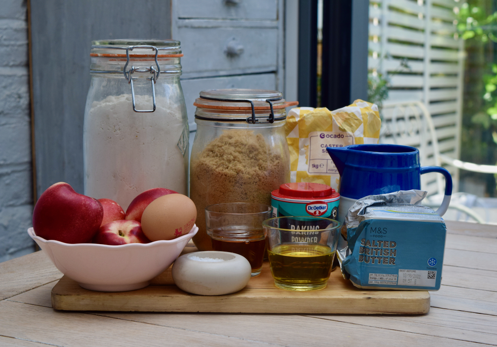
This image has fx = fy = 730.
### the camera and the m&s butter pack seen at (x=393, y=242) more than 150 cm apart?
No.

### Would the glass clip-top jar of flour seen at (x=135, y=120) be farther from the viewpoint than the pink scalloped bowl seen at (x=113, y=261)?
Yes.

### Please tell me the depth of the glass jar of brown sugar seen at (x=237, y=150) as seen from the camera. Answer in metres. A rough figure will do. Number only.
0.76

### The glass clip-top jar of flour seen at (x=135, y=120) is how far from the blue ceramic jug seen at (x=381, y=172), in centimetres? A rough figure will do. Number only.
26

